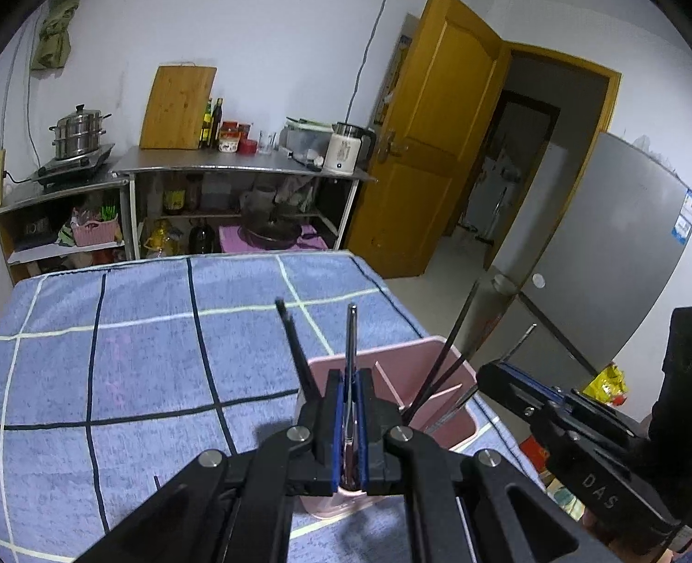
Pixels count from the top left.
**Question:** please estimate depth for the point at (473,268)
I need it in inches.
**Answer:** Close to 107.2 inches.

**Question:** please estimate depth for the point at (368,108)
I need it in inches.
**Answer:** Close to 59.7 inches.

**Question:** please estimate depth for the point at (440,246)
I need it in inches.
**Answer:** Close to 113.8 inches.

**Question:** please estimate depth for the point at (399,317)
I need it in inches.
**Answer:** Close to 19.1 inches.

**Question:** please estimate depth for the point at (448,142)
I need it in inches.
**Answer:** Close to 58.9 inches.

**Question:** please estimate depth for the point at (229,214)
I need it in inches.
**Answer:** Close to 52.5 inches.

